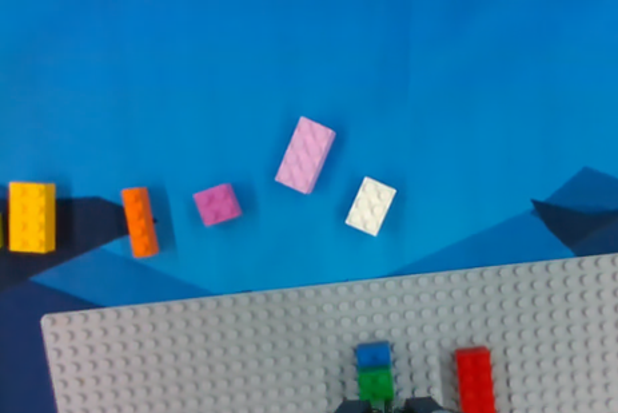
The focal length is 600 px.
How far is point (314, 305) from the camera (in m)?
0.299
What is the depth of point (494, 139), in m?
0.291
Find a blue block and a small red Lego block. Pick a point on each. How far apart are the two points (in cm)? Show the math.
Blue block: at (373, 352), depth: about 29.3 cm
Small red Lego block: at (471, 356), depth: about 29.4 cm
Offset across the image: about 4.8 cm
Depth offset = 29.4 - 29.3 = 0.1 cm
Total distance = sqrt(offset across the image^2 + depth offset^2) = sqrt(4.8^2 + 0.1^2) = 4.8 cm
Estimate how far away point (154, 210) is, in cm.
29.2
